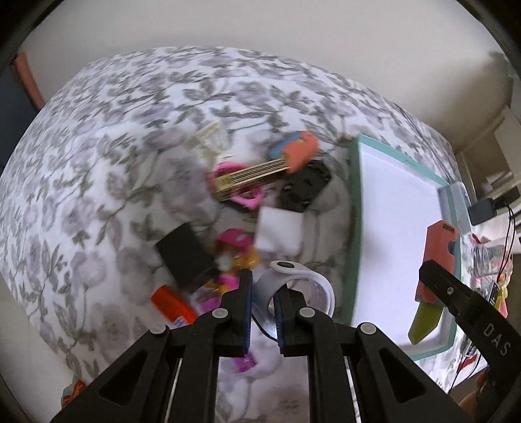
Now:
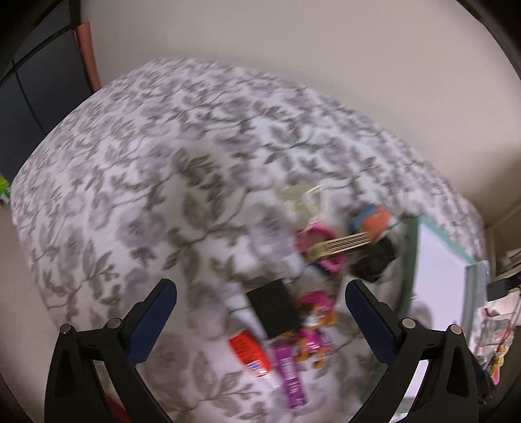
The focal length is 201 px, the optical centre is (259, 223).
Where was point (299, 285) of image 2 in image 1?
[214, 229]
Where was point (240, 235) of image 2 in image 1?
[154, 194]
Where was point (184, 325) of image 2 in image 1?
[119, 294]
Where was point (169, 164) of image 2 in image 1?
[95, 152]
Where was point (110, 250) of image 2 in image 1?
[58, 243]
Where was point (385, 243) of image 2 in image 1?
[315, 168]
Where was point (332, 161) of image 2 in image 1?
[248, 103]
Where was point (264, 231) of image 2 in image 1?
[176, 184]
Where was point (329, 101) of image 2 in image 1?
[248, 53]
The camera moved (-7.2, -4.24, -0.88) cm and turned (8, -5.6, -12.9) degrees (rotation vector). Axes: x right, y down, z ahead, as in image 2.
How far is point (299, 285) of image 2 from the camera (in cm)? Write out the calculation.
Match in image 1: (214, 229)
Lens distortion: small
With the camera's turn undone = (214, 229) rotated by (-8, 5.6, 12.9) degrees = (230, 249)
Parallax in x = 230 − 299 = -69 px
Pixels from centre = 230 − 259 = -29 px
Depth = (focal length × move right − pixels from centre × move ahead) / parallax = (201 × (-7.2) − (-29) × (-0.88)) / (-69) = (-1447.2 − 25.52) / (-69) = -1472.72 / (-69) = 21.3 cm
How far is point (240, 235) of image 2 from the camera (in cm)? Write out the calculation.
Match in image 1: (154, 194)
Lens distortion: too large to triangulate
Depth by eye ≈ 23.3 cm
